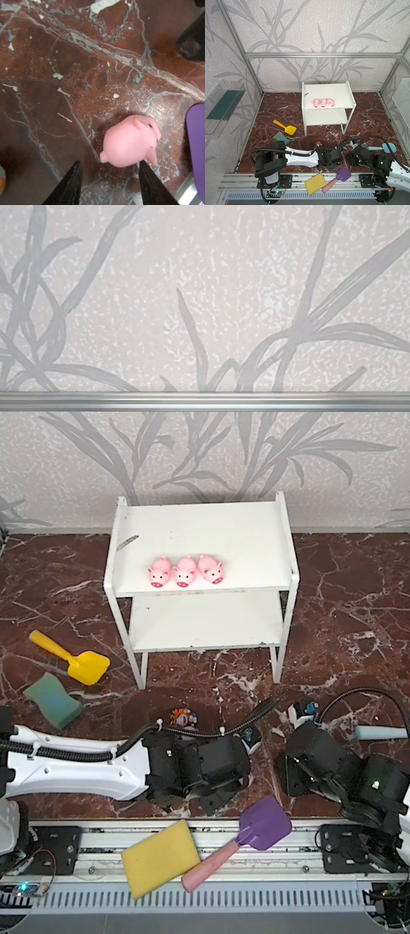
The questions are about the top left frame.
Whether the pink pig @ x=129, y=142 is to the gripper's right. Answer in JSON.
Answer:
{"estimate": true}
